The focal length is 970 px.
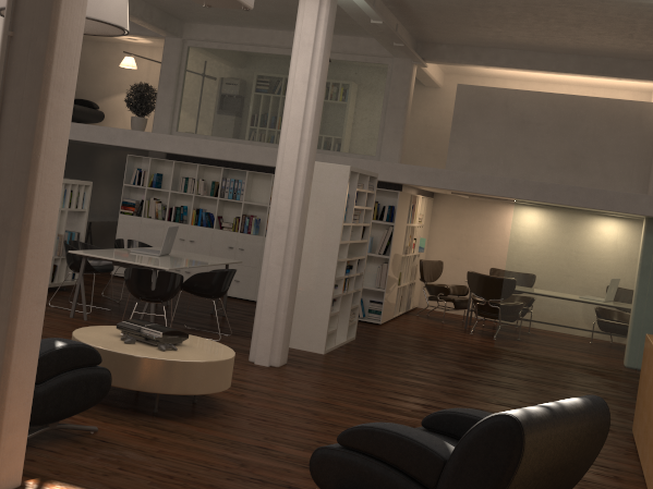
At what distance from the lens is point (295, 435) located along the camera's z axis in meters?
9.12

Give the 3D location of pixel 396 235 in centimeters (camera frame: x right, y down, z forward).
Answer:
(128, -17, 1814)

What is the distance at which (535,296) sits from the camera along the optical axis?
681 inches

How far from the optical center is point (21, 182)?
607cm

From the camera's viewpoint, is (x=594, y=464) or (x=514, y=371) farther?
(x=514, y=371)

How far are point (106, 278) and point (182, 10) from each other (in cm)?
545

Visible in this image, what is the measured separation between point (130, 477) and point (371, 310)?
1148 centimetres

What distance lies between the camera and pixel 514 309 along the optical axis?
17381 mm

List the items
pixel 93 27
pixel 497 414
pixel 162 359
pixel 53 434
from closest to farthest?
pixel 497 414
pixel 53 434
pixel 162 359
pixel 93 27

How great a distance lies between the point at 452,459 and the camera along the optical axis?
6.07m

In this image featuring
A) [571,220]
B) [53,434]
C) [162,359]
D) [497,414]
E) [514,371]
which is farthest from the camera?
[571,220]

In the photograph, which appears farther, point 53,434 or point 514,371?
point 514,371

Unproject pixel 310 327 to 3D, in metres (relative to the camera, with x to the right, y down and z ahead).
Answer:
(-0.24, 1.18, 13.93)

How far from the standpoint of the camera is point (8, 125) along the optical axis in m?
6.09

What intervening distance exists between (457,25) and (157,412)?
31.2 ft

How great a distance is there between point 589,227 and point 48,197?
12495 mm

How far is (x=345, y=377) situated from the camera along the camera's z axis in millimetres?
12394

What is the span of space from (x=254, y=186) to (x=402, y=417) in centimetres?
910

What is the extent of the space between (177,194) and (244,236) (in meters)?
1.81

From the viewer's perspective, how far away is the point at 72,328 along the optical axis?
1280 cm

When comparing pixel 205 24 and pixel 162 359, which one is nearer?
pixel 162 359

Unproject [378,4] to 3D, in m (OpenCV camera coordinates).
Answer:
(0.80, -3.66, 14.72)

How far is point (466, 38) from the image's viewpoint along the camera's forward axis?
1724cm
